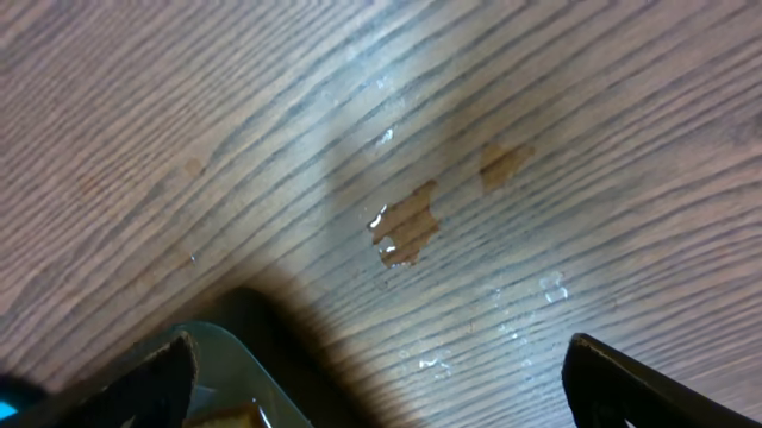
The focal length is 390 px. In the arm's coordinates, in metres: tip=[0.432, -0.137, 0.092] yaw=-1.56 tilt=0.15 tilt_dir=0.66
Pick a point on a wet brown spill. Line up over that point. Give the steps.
Wet brown spill: pixel (406, 221)
Spot straight below the gripper: (396, 222)
Offset right in the picture: about 0.005 m
Offset up in the picture: about 0.001 m
Picture right, in the arm's axes = (cos(yaw), sin(yaw)) = (cos(-1.56), sin(-1.56)) = (0.011, -1.000)
Picture up, in the arm's axes = (-sin(yaw), cos(yaw)) = (1.000, 0.011)
Move = offset right * picture right + offset up * picture up = 0.005 * (0.011, -1.000) + 0.001 * (1.000, 0.011) = (0.001, -0.005) m
New position = tip + move = (0.432, -0.137) + (0.001, -0.005) = (0.433, -0.142) m
Distance to move = sqrt(0.001^2 + (-0.005)^2) = 0.005 m
Lined up before the move (within 0.02 m)? 0.005 < 0.02, so yes
